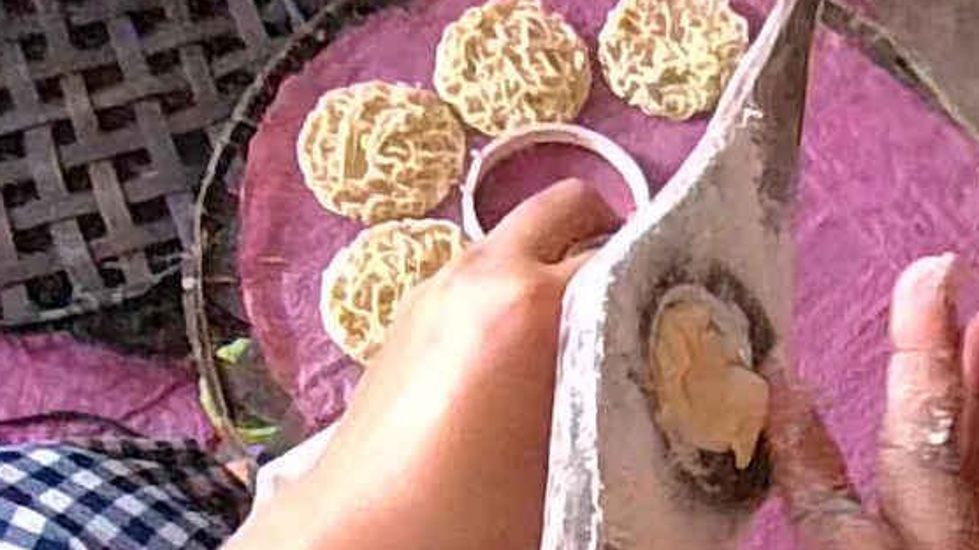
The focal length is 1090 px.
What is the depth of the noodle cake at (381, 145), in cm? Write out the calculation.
Endpoints: (297, 153), (466, 153)
Actual size ≈ 8.0 cm
Size in pixels = 466 - 297 = 169 px
Distance = focal length × actual size / size in pixels = 1090 × 8.0 / 169 = 51.6 cm
